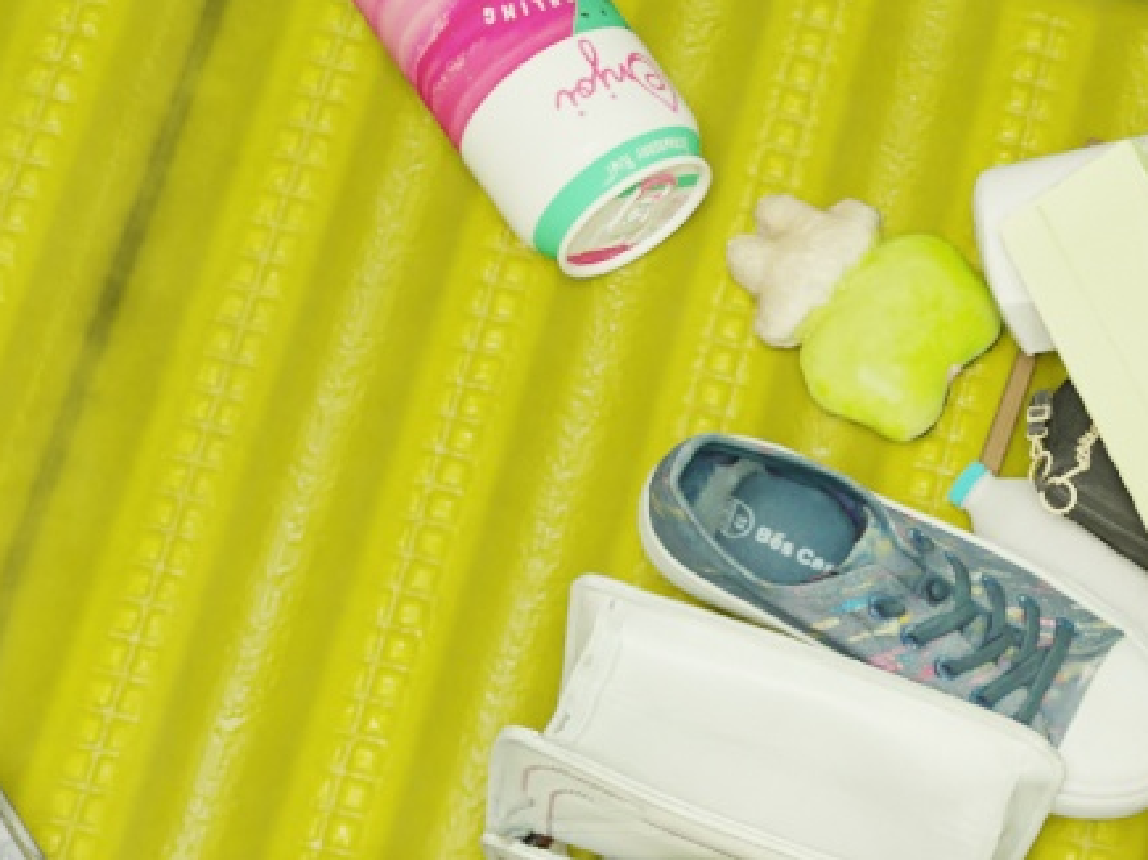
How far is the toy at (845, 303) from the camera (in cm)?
101.4
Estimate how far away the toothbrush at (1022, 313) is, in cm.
103.6
